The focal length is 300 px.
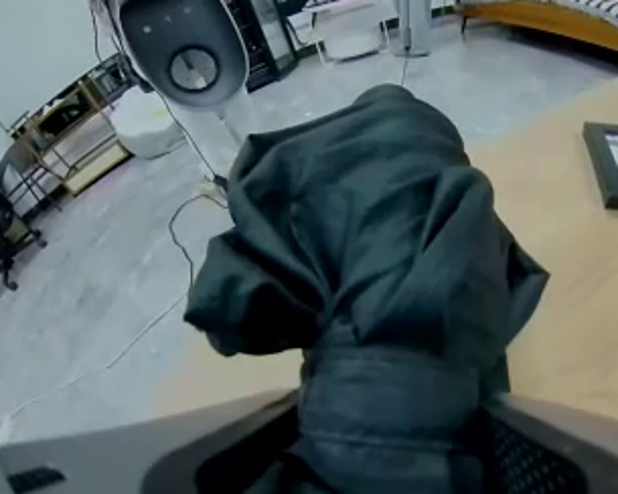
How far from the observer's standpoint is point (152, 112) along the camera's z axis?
6.560ft

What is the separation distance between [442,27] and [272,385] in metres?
2.940

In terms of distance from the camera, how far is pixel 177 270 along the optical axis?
114.6 cm

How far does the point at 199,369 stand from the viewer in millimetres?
222

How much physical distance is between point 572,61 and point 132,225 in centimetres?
252.6

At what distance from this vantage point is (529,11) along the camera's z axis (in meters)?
1.188

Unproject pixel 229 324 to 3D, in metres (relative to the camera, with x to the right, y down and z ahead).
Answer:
(-0.025, 0.024, 0.096)

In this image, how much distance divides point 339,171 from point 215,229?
46.32 inches

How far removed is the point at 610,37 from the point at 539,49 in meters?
0.559

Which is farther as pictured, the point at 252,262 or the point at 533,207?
the point at 533,207

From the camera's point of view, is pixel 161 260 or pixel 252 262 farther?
pixel 161 260

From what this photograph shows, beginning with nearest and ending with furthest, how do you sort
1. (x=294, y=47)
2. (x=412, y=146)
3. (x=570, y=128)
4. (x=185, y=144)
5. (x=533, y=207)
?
1. (x=412, y=146)
2. (x=533, y=207)
3. (x=570, y=128)
4. (x=185, y=144)
5. (x=294, y=47)

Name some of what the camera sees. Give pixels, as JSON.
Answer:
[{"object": "umbrella", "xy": [361, 318]}]

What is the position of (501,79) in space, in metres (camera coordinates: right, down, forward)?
(0.915, -0.861, 1.208)

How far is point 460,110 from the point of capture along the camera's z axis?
113.2cm

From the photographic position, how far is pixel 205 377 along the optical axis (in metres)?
0.216

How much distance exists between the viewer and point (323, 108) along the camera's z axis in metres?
1.610

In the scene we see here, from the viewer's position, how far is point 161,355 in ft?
2.995
